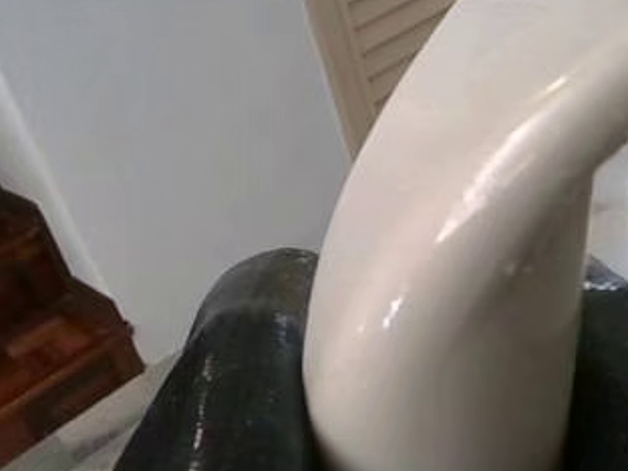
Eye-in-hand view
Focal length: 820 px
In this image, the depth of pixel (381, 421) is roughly 0.058 meters.
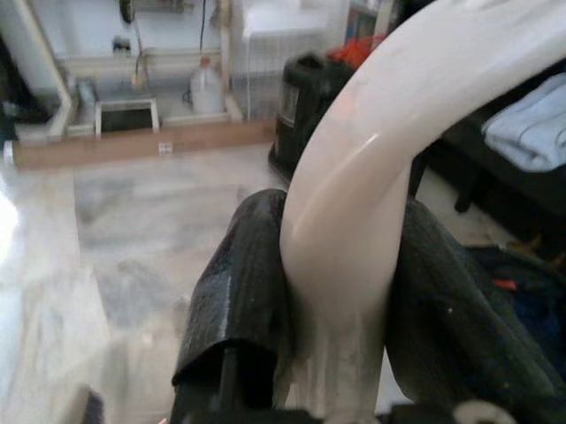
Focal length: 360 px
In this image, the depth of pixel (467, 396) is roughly 0.082 meters.
